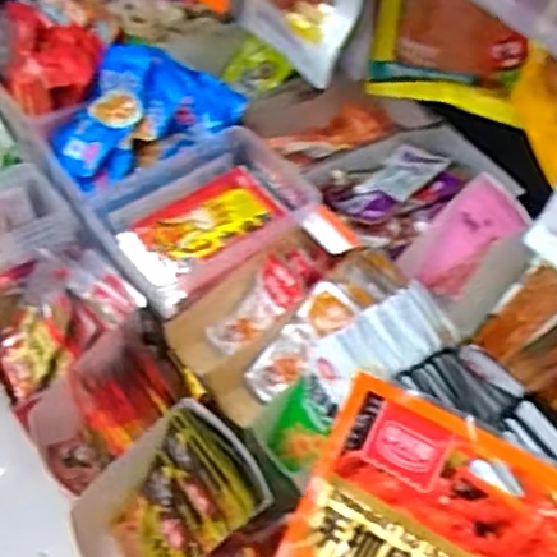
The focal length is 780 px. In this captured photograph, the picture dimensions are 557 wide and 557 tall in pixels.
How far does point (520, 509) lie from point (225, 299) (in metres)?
0.478

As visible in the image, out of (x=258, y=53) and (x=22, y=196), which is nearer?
(x=22, y=196)

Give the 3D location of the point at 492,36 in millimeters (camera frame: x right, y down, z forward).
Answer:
(184, -208, 684)

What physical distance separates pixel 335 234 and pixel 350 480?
434mm

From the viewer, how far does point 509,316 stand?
2.343 ft

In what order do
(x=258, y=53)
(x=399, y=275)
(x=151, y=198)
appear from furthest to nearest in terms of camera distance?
(x=258, y=53)
(x=151, y=198)
(x=399, y=275)

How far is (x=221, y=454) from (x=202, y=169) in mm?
334

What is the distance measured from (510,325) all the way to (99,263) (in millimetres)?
399

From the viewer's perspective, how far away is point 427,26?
29.57 inches

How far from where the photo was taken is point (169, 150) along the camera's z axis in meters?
0.832

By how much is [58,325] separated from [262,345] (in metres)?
0.207

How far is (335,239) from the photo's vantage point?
30.25 inches

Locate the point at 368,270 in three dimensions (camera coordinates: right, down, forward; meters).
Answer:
(0.083, -0.007, 0.719)

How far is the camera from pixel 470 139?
3.035 feet

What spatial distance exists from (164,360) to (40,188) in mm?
315

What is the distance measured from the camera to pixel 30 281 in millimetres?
808

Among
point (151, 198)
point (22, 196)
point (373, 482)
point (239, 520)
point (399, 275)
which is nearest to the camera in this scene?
point (373, 482)

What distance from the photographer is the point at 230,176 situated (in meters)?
0.837

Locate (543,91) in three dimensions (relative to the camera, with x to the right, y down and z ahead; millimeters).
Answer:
(220, -155, 656)

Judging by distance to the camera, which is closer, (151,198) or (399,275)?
(399,275)

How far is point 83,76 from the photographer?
90.3 centimetres

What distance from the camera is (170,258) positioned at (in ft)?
2.558

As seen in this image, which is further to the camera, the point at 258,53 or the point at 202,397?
the point at 258,53
